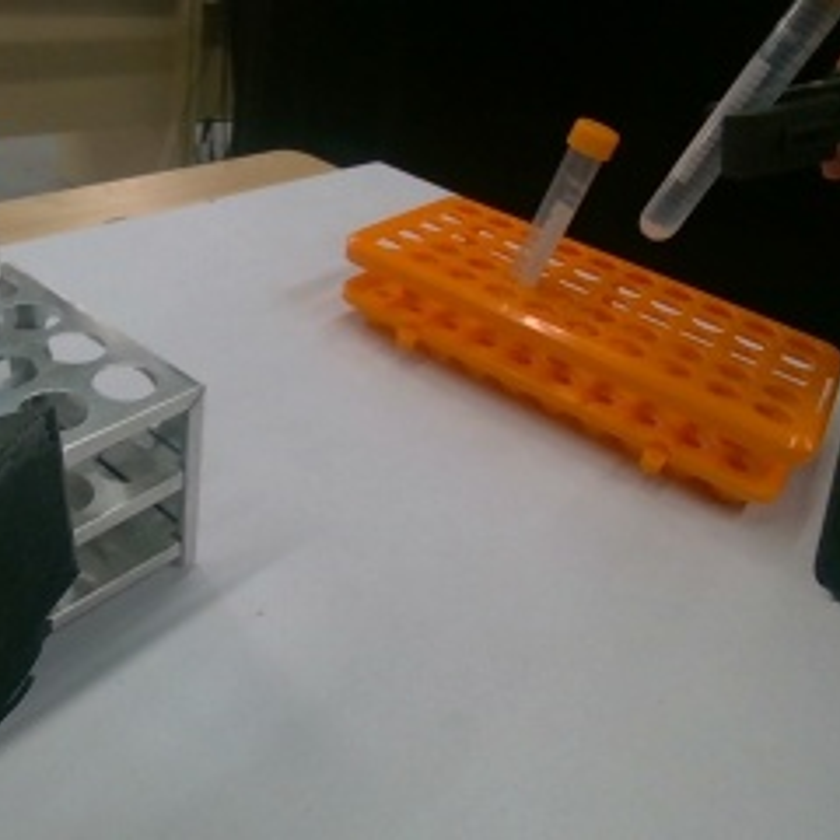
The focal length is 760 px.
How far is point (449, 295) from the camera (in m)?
0.375
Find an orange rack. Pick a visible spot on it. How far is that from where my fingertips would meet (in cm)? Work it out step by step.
Where the fingertips would meet: pixel (431, 433), depth: about 11.2 cm
Orange rack: pixel (603, 344), depth: about 35.1 cm
Forward = object depth - fingertip depth = 35.1 - 11.2 = 23.9 cm
Right of the fingertips: about 10.1 cm
Down from the fingertips: about -3.7 cm
Straight-line distance = sqrt(forward^2 + right^2 + down^2) = sqrt(23.9^2 + 10.1^2 + (-3.7)^2) = 26.2 cm
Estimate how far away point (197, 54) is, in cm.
173.5
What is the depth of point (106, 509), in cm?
22.2
